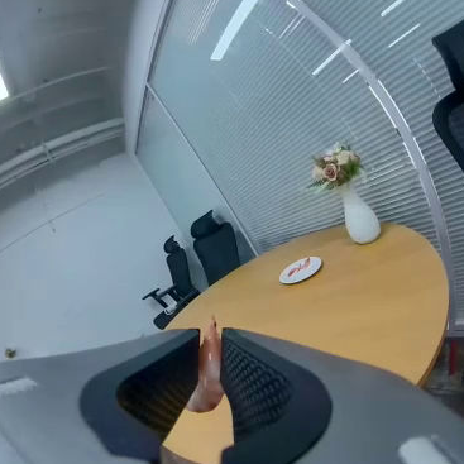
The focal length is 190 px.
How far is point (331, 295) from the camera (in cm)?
40.7
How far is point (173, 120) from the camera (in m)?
1.316
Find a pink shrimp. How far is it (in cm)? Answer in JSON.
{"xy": [209, 373], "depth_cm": 9.5}
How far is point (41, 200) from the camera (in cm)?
191.0
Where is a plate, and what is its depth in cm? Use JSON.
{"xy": [301, 269], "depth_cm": 60.5}
